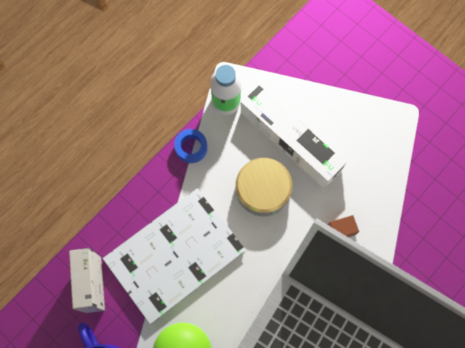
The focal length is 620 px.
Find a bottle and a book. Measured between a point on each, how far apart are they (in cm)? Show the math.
Bottle: pixel (226, 90), depth ≈ 91.5 cm
Book: pixel (174, 255), depth ≈ 91.4 cm
Offset across the image ≈ 25.6 cm
Depth offset = 91.5 − 91.4 = 0.1 cm
Distance = √(offset across the image² + depth offset²) = √(25.6² + 0.1²) = 25.6 cm
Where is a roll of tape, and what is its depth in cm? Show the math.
Location: (188, 135)
Edge pixels: (191, 129), (191, 162)
Span in the image = 162 − 129 = 33 px
Actual span ≈ 5.3 cm
Distance from the camera = focal length × actual span ÷ span in the image = 620 × 5.3 ÷ 33 = 99.6 cm
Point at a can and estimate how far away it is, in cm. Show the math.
Location: (263, 187)
Edge pixels: (263, 158), (263, 216)
Span in the image = 216 − 158 = 58 px
Actual span ≈ 8.7 cm
Distance from the camera = focal length × actual span ÷ span in the image = 620 × 8.7 ÷ 58 = 93.0 cm
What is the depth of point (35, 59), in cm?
198.0
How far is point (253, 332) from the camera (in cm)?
88.3
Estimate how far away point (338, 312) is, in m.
0.892
